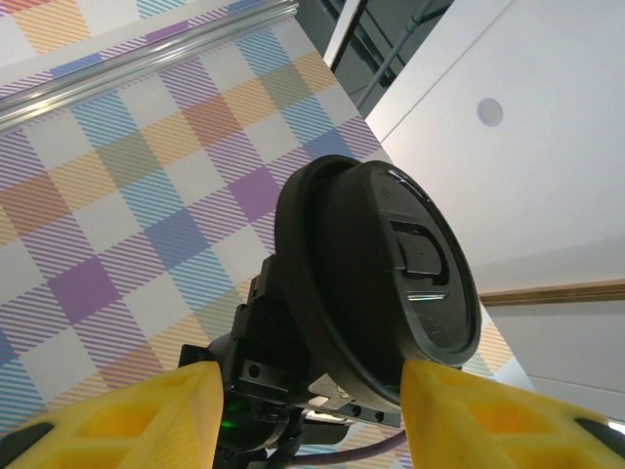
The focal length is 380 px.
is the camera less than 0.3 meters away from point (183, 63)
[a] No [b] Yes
a
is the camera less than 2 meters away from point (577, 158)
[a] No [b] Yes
b
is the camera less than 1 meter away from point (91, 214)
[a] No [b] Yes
b
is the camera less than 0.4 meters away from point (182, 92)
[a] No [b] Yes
a
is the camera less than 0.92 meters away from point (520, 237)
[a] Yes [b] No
b
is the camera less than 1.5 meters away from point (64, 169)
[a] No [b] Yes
b
